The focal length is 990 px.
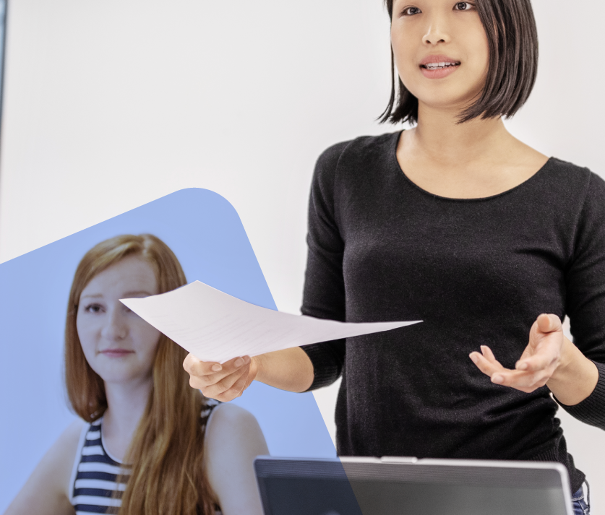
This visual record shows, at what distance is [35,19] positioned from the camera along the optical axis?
2488 millimetres

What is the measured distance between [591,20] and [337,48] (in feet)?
1.62

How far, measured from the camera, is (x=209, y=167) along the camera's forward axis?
7.02 feet

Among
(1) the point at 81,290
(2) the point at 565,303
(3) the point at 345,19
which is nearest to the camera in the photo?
(1) the point at 81,290

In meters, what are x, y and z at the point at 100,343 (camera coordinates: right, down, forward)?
(-0.29, 0.12, 1.39)

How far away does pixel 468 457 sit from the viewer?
1640mm

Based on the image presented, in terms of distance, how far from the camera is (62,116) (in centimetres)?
240

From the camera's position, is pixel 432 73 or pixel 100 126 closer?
pixel 432 73

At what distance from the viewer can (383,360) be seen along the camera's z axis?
69.5 inches

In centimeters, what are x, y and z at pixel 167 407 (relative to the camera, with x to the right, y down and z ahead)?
(-17, 19, 125)

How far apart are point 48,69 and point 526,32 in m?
1.22

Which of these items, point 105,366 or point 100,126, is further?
point 100,126

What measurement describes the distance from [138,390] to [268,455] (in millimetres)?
500

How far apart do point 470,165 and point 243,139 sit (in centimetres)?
53

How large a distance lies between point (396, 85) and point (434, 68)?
0.32ft

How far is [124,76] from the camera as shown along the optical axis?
2315 millimetres

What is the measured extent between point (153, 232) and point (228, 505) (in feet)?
1.28

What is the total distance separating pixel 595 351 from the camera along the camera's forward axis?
5.32 feet

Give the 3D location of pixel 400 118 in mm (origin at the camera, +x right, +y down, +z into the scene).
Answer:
(180, -260, 1888)

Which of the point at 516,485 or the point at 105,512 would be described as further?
the point at 105,512

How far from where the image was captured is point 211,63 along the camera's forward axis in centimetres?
218

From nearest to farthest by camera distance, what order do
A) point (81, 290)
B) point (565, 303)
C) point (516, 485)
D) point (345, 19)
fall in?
point (516, 485) < point (81, 290) < point (565, 303) < point (345, 19)

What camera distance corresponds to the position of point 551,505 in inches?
31.8
